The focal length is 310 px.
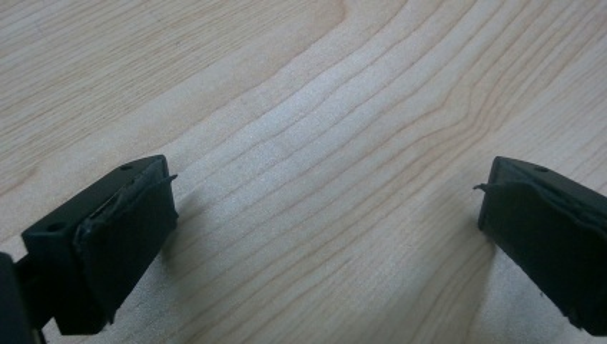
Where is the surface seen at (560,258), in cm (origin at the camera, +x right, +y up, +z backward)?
(5.3, -1.8, -6.3)

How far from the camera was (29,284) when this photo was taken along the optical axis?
0.051m

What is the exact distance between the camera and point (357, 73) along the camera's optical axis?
4.60 inches

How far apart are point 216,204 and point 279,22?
7.9 centimetres

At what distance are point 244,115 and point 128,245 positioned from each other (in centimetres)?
5.9

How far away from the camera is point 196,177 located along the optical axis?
0.100 meters

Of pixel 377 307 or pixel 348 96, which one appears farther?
pixel 348 96

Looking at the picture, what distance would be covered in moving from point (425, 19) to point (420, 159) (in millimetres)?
66

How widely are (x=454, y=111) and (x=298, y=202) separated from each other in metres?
0.066

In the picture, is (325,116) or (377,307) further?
(325,116)

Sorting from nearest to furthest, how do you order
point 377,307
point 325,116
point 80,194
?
point 80,194, point 377,307, point 325,116

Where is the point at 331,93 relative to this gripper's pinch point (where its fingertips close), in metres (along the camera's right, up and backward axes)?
(0.000, 0.035, -0.001)

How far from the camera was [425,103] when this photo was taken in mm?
112

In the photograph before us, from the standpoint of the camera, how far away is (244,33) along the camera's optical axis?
0.406 ft

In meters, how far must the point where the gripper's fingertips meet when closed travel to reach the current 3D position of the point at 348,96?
0.034

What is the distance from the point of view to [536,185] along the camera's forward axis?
6.7 centimetres

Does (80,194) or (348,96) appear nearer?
(80,194)

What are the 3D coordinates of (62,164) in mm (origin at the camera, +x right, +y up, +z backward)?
(-79, 2, -101)

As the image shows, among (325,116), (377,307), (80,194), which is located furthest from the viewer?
(325,116)

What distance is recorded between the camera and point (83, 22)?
0.408 ft

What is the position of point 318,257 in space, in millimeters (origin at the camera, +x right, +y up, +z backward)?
(5, -25, -91)

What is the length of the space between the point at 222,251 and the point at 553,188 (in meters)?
0.083

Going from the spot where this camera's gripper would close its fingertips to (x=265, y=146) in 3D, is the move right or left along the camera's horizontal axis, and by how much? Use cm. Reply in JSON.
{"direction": "left", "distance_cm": 2.3}

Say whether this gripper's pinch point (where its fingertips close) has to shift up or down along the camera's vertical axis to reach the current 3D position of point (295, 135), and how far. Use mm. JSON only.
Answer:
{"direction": "up", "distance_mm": 19}

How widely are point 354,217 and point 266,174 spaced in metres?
0.031

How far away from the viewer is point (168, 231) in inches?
3.45

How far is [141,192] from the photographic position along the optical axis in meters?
0.070
